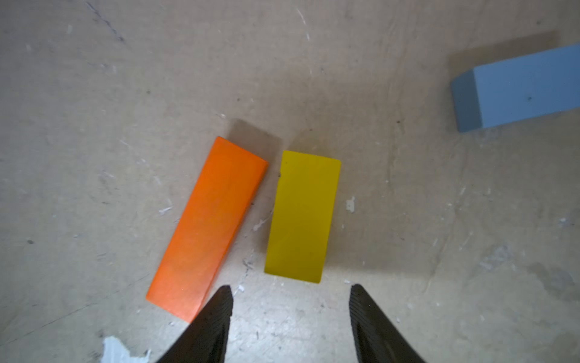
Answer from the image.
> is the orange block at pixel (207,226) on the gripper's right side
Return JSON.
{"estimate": false}
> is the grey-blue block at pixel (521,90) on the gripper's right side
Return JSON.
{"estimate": true}
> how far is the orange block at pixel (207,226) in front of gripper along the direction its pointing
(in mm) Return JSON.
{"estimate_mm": 22}
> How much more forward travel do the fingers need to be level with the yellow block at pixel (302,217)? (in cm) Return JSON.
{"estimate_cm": 2.3}
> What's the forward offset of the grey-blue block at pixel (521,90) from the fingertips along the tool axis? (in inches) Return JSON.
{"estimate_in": 1.8}
